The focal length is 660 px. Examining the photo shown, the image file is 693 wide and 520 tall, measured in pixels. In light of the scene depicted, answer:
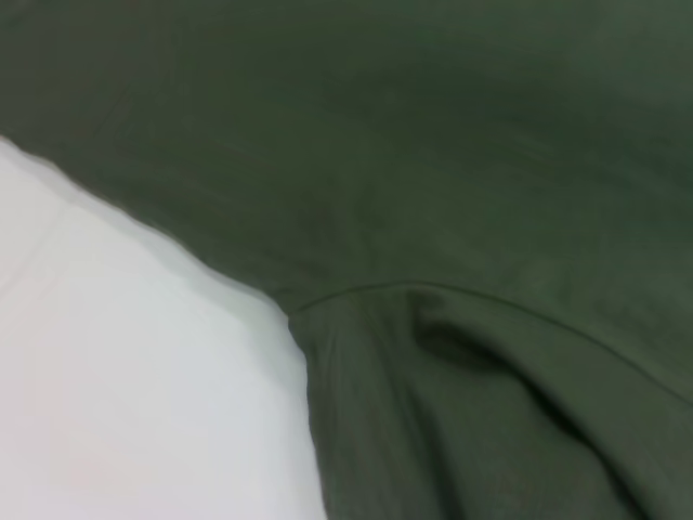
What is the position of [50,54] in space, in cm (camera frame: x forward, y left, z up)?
(40.3, 17.5, 12.7)

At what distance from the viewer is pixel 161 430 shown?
294 mm

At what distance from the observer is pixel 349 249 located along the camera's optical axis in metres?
0.304

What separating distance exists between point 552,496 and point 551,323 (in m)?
0.067

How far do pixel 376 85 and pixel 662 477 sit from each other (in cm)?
21.9

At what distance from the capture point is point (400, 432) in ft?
0.879

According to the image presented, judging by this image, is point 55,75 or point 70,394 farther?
point 55,75

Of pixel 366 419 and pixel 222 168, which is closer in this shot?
pixel 366 419

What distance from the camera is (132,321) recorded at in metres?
0.318

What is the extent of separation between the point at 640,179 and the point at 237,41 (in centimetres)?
22.5

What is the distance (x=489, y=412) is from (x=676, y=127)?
0.490 feet

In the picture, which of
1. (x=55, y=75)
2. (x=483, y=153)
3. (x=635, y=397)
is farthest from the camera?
(x=55, y=75)

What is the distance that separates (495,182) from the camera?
30.4 cm

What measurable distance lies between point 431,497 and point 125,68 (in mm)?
289

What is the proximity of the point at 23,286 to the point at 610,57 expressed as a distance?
0.310 m

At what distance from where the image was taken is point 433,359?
0.919 ft

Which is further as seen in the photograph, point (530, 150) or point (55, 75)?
point (55, 75)

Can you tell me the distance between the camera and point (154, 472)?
0.945ft

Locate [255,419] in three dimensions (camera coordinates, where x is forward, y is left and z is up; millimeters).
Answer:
(286, 36, -68)

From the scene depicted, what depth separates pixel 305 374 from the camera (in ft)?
0.946

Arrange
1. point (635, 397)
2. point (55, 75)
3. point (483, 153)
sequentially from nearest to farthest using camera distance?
point (635, 397) < point (483, 153) < point (55, 75)

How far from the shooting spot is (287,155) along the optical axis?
0.336 metres

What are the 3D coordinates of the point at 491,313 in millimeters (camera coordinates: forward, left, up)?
(278, -64, -21)
